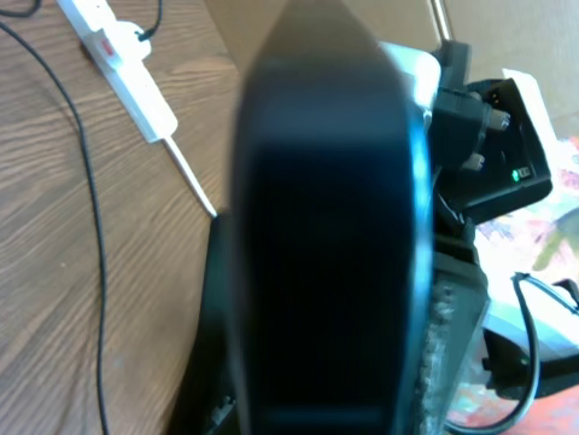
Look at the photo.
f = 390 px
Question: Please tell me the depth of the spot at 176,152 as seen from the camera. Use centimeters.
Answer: around 61.1 centimeters

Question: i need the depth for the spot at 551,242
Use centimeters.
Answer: around 94.0 centimeters

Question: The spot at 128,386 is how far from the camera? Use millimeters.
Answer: around 439 millimeters

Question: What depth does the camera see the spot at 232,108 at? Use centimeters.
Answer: around 82.5 centimeters

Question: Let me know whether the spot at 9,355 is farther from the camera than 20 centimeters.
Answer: yes

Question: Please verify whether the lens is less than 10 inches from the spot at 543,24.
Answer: no

